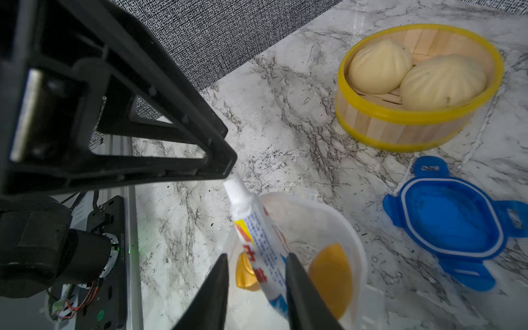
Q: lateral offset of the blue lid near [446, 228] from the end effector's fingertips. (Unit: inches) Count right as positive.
+7.7
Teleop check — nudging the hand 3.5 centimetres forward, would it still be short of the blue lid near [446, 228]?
yes
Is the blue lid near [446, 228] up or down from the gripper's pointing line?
down
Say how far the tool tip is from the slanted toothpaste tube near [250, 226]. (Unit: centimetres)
1.9
